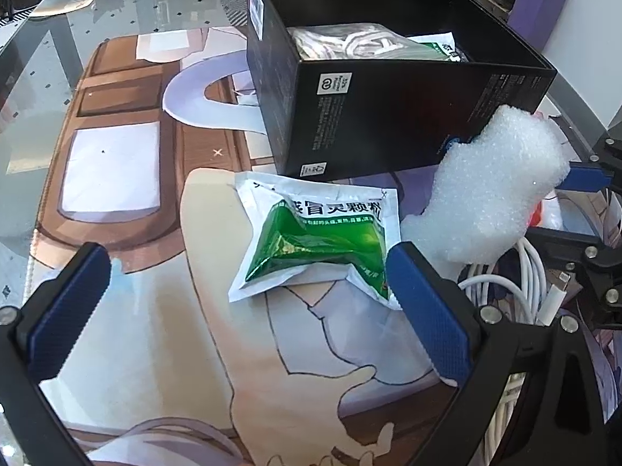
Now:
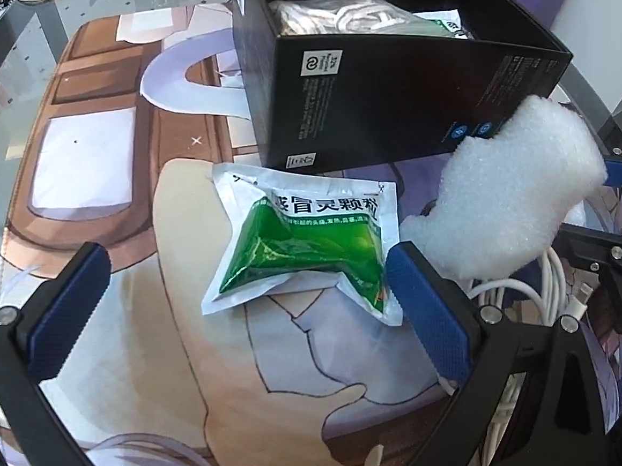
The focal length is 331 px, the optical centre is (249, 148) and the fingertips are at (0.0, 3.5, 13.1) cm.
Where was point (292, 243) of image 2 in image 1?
[307, 238]
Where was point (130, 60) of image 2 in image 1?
[151, 78]
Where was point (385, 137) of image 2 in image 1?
[387, 149]
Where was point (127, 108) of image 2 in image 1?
[151, 122]
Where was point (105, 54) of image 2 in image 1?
[126, 71]
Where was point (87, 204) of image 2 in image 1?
[117, 208]
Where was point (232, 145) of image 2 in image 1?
[251, 156]
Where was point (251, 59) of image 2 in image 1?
[269, 80]
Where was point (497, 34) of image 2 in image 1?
[488, 54]
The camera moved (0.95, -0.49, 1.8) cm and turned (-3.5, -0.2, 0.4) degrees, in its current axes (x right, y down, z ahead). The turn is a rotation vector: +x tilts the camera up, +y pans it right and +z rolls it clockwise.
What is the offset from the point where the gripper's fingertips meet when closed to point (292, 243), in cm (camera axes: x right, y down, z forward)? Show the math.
In image 1: (307, 238)
Lens distortion: small
With the camera's turn undone = (307, 238) rotated by (3.5, 0.2, -0.4) degrees = (308, 216)
Shift in y = 216 − 243 = -27 px
Pixels from centre = 216 − 148 = 68 px
Depth = (focal length × move down − pixels from centre × move ahead) / shift = (331 × (-0.49) − 68 × 1.8) / (-27) = (-162.19 − 122.4) / (-27) = -284.59 / (-27) = 10.5 cm
Right of the camera = (x − centre x) × depth / focal length = (292 − 249) × 10.5 / 331 = 1.4 cm
Down from the camera = (y − centre y) × depth / focal length = (243 − 148) × 10.5 / 331 = 3.0 cm
Offset = (right, down, depth) − fingertips = (1.4, 3.0, 10.5) − (0.0, 3.5, 13.1) = (1.4, -0.5, -2.6) cm
Would the fingertips close on that exact spot? maybe
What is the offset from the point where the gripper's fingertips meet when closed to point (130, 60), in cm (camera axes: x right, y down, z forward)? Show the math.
In image 1: (151, 78)
Lens distortion: too large to triangulate
Estimated depth ≈ 20.4 cm
Right of the camera ≈ -7.9 cm
Down from the camera ≈ -5.9 cm
Offset = (right, down, depth) − fingertips = (-7.9, -5.9, 20.4) − (0.0, 3.5, 13.1) = (-7.9, -9.4, 7.3) cm
Would the fingertips close on that exact spot? no
